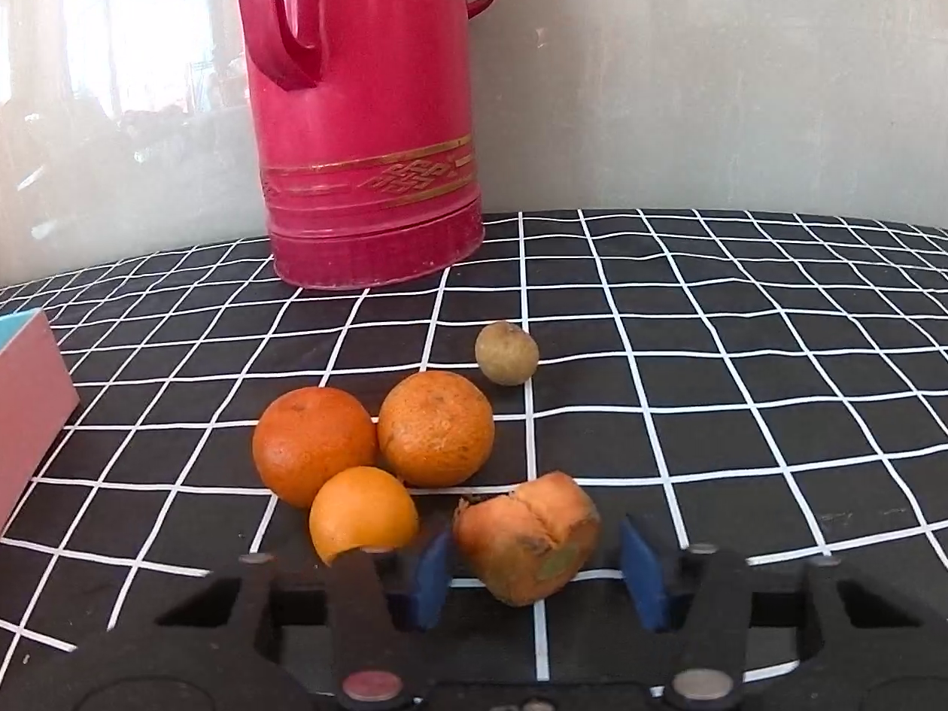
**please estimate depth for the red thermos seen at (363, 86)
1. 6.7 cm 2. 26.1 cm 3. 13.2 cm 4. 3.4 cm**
2

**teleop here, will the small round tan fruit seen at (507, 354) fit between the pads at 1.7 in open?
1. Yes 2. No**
1

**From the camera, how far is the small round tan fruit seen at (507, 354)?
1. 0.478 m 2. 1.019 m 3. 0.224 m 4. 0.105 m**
3

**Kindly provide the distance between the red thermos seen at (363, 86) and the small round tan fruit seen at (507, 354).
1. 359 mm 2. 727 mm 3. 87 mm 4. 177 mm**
4

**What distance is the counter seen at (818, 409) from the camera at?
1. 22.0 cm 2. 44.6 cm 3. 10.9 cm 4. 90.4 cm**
1

